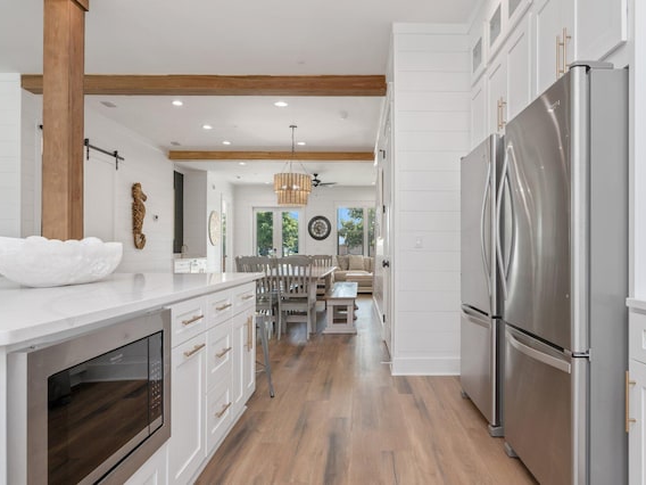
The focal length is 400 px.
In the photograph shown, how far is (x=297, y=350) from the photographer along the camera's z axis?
163 inches

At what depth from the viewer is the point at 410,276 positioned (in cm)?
342

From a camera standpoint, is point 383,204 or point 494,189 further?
point 383,204

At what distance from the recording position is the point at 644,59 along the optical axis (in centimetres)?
141

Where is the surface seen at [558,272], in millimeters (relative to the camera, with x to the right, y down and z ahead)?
(915, 117, 1552)

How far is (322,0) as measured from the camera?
310cm

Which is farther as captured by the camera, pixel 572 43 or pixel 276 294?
pixel 276 294

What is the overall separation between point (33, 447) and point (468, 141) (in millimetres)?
3469

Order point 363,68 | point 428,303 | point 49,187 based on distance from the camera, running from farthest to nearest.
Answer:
1. point 363,68
2. point 428,303
3. point 49,187

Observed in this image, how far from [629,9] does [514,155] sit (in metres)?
0.67

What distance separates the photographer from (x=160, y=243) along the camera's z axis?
24.7 feet

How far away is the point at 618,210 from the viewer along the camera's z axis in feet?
4.81

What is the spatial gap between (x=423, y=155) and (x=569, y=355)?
7.48ft

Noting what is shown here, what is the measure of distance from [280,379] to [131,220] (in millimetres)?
4632

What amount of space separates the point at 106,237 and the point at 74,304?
5.40 m

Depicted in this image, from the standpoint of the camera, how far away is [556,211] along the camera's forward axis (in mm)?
1567

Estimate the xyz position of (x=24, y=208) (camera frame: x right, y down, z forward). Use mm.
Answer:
(-3426, -385, 4479)

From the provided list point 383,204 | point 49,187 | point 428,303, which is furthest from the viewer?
point 383,204

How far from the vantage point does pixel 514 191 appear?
6.40 feet

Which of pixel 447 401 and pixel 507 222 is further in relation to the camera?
pixel 447 401

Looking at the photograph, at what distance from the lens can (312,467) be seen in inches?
75.6

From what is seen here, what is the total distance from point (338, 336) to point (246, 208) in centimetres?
714

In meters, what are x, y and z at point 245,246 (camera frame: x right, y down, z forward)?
(-2.20, 0.11, 11.13)
